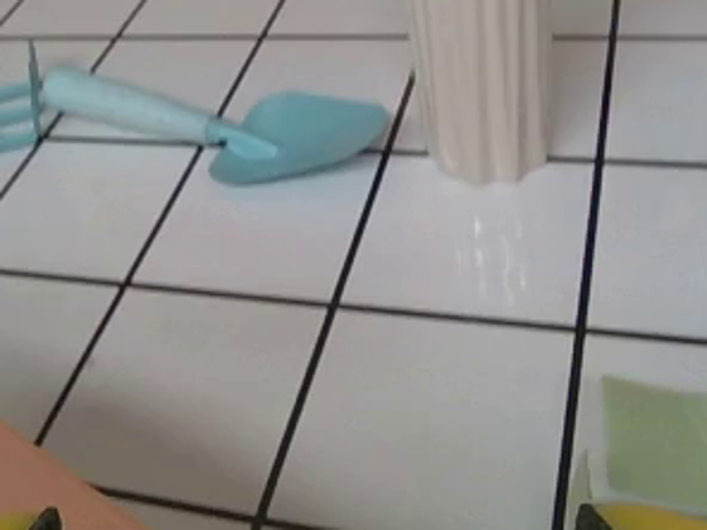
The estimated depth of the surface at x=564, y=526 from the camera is 316 mm.
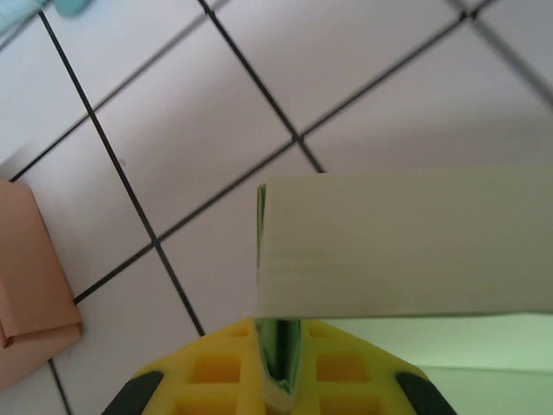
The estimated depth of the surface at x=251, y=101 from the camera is 189 mm.
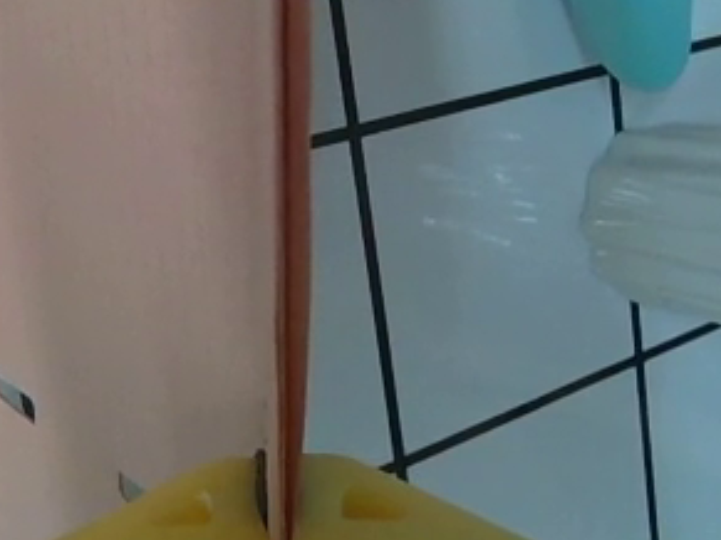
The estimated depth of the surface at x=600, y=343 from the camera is 335 mm.
